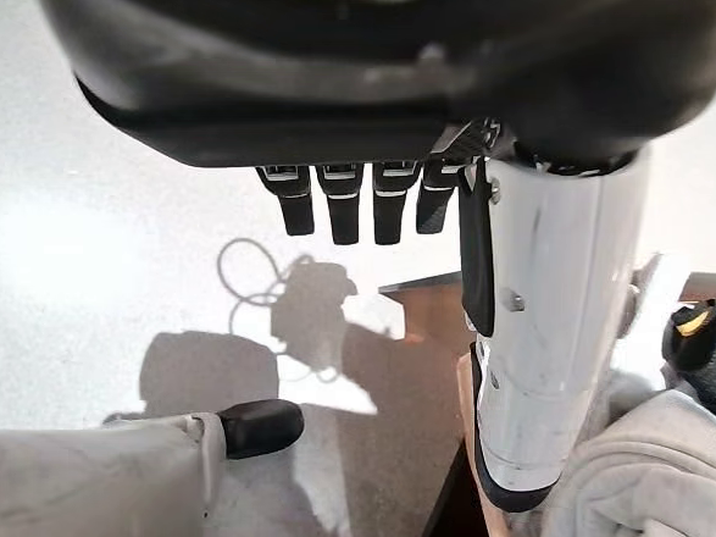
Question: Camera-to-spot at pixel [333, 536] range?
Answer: Roughly 0.472 metres.

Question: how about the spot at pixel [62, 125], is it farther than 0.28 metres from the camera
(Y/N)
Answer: Y.

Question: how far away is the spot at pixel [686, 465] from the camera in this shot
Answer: Roughly 0.130 metres.

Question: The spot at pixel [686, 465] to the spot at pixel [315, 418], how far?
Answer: Roughly 0.424 metres.

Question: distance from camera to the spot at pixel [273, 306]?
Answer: Roughly 0.527 metres.

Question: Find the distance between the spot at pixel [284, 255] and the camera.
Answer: Roughly 0.549 metres.

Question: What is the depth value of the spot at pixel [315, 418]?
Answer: Roughly 0.501 metres.

